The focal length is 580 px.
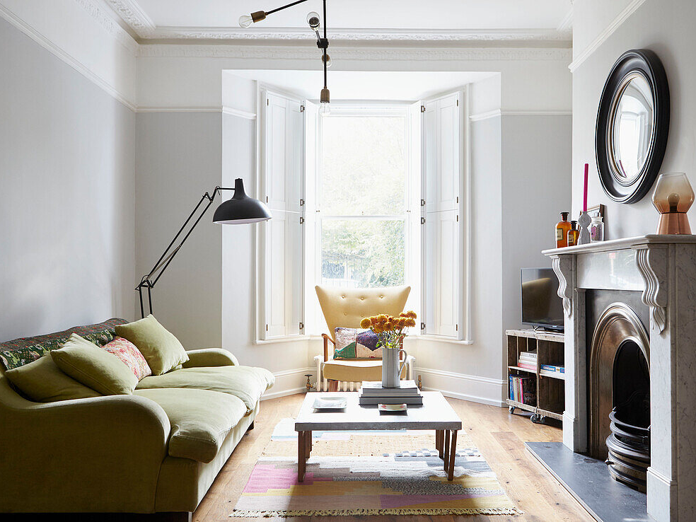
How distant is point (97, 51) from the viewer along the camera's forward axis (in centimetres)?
430

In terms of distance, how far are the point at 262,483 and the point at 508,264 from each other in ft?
9.35

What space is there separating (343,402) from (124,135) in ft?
9.96

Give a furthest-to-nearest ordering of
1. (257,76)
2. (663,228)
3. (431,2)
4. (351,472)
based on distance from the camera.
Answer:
1. (257,76)
2. (431,2)
3. (351,472)
4. (663,228)

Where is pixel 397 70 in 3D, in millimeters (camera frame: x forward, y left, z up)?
(5099, -434, 1679)

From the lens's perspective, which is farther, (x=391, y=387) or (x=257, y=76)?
(x=257, y=76)

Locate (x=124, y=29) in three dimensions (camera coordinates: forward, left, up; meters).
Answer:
(4.82, 1.83, 1.90)

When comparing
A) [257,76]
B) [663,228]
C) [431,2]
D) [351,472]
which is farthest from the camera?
[257,76]

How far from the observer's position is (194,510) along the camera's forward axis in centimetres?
265

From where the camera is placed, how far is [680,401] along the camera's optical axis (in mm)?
2383

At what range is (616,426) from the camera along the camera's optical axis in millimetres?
3029

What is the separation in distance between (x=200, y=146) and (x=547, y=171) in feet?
9.86

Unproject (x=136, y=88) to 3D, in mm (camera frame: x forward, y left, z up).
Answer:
(5067, 1829, 1495)

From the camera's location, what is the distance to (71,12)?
3.93m

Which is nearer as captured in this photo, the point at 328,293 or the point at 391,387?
the point at 391,387

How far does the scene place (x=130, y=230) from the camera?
196 inches

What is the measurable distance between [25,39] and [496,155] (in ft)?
11.7

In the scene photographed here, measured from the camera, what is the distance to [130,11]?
4539 mm

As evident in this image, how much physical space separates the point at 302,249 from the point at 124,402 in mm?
3170

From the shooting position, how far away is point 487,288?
16.6 ft

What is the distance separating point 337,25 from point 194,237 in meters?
2.15

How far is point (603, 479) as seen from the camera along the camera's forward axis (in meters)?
2.97
